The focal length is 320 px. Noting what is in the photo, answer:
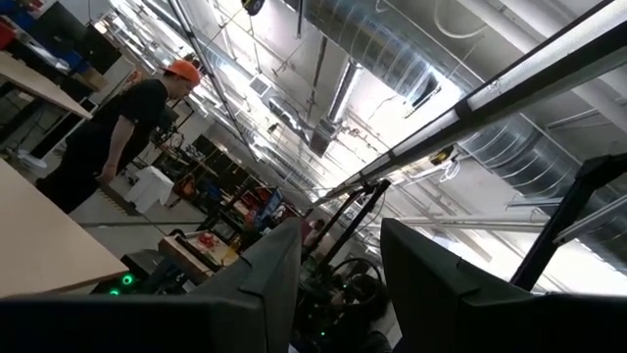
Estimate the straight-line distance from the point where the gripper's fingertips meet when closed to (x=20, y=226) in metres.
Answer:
1.079

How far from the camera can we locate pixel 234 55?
5.415 metres

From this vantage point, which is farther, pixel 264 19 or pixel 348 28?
pixel 264 19

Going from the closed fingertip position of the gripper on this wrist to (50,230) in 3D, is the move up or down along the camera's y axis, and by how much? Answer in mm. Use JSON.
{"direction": "down", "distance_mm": 132}

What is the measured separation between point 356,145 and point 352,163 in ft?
1.567

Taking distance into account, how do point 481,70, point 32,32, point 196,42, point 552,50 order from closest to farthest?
point 552,50, point 481,70, point 32,32, point 196,42

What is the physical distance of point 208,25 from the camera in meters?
4.976

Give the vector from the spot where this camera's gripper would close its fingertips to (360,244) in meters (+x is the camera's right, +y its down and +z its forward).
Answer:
(0.744, 1.092, 5.279)

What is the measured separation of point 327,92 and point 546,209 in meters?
3.050

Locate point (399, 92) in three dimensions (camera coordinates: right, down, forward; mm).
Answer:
(689, -711, 2611)

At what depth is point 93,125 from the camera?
1.896 meters

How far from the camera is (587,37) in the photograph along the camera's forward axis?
100.7 centimetres

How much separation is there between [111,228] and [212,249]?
6.887 ft

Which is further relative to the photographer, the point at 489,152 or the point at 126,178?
the point at 126,178

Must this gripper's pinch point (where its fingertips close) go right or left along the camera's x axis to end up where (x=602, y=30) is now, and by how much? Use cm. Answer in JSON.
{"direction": "right", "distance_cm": 86.7}

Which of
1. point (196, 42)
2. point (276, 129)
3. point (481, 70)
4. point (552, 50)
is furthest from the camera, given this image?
point (276, 129)

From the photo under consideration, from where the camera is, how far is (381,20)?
7.661 ft

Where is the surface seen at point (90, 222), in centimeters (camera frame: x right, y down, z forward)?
(-232.1, 44.4, 324.3)

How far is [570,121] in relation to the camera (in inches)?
88.15

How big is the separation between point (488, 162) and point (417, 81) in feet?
2.797

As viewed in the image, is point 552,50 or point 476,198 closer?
point 552,50

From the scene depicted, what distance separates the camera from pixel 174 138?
579.2cm

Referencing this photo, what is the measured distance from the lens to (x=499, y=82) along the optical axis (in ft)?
4.650

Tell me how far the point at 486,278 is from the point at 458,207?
16.223ft

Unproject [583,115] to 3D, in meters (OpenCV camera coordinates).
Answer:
(1.833, -0.437, 2.147)

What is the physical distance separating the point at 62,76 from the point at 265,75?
277.1cm

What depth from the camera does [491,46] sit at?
2170 millimetres
